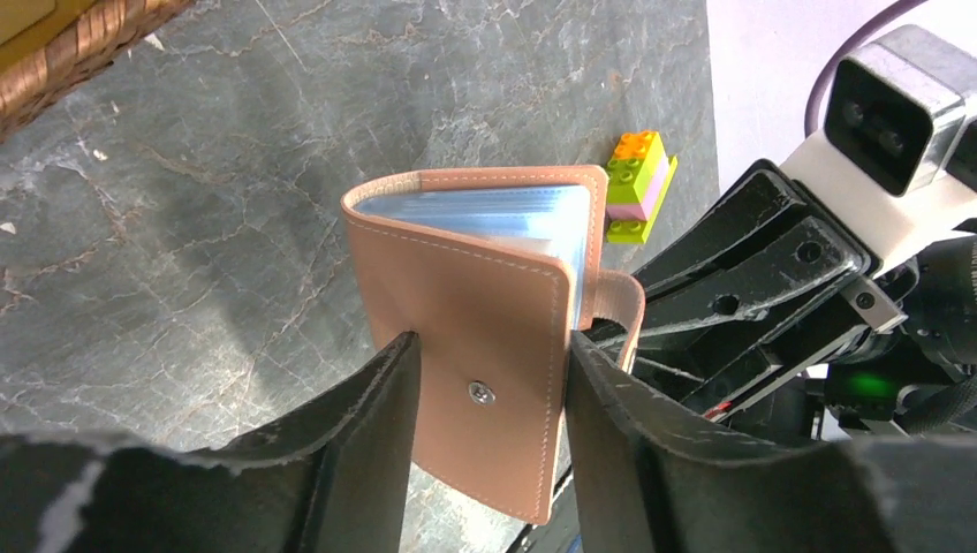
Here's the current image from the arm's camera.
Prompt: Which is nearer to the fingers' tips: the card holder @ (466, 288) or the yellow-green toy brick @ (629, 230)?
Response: card holder

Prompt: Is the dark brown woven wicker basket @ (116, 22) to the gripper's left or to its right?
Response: left

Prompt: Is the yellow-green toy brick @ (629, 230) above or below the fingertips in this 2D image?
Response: above

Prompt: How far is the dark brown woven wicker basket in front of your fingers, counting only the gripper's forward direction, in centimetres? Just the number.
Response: 1.6

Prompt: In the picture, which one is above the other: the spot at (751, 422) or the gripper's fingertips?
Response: the gripper's fingertips

